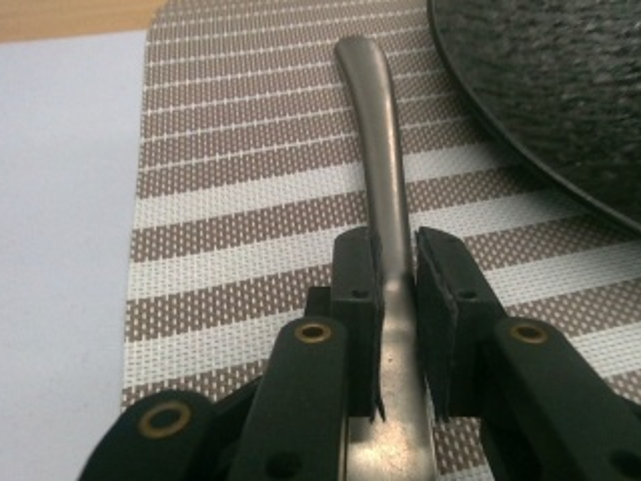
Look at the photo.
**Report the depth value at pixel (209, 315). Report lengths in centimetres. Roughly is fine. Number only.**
11

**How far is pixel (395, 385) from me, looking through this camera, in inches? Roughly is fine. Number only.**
3

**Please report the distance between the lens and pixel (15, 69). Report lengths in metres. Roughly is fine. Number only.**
0.17

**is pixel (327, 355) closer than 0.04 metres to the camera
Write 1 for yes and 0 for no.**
0

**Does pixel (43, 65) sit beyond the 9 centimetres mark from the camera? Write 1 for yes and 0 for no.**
1

